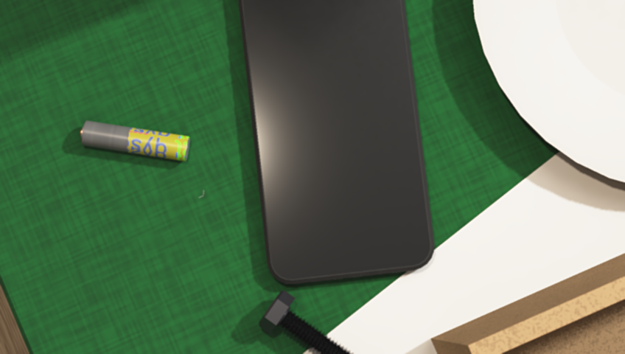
the battery at column 135, row 140 ↔ pixel column 572, row 43 distance: 18.9 cm
measured depth of the battery at column 135, row 140: 54.1 cm
pixel column 346, row 57 distance from pixel column 400, row 85: 2.6 cm
pixel column 572, row 43 distance from viewpoint: 55.4 cm
which farther pixel column 399, row 238 vs pixel column 603, row 293: Pixel column 399, row 238
